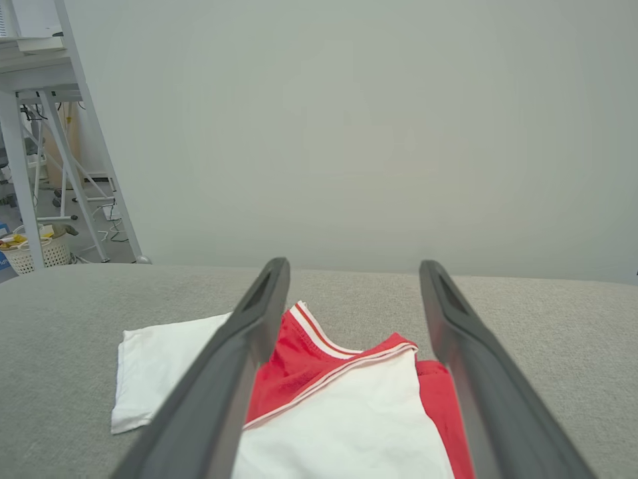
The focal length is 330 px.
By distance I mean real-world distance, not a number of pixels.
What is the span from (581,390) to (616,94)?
1.588 feet

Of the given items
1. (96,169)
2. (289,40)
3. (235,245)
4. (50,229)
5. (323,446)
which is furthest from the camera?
(96,169)

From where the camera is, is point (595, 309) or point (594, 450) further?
point (595, 309)

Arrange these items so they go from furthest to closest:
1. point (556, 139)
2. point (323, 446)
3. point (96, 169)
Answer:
point (96, 169), point (556, 139), point (323, 446)

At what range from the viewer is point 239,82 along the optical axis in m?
0.634

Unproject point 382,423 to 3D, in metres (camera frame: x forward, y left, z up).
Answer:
(0.206, -0.041, -0.118)

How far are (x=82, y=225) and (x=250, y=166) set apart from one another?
182.0cm

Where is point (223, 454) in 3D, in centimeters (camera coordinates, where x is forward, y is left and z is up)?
(6.4, 1.8, -4.1)

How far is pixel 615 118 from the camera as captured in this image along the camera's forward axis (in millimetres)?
480

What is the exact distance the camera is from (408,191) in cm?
62.7

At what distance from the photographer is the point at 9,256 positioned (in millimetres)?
1376

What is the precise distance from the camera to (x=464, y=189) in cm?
59.5

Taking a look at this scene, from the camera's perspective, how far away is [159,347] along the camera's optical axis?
346 mm

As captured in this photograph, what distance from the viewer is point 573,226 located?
0.566 metres

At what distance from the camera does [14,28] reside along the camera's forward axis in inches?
102.49

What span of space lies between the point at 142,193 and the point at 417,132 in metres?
0.657

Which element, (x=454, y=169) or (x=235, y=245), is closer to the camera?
(x=454, y=169)

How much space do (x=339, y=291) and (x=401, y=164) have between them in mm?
303

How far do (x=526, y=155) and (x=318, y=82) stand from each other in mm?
392

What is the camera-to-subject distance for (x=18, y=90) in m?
0.999

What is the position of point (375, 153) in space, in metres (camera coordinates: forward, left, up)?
(0.615, -0.109, 0.164)

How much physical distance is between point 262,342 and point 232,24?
672mm

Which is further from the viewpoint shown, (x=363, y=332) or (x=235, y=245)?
(x=235, y=245)
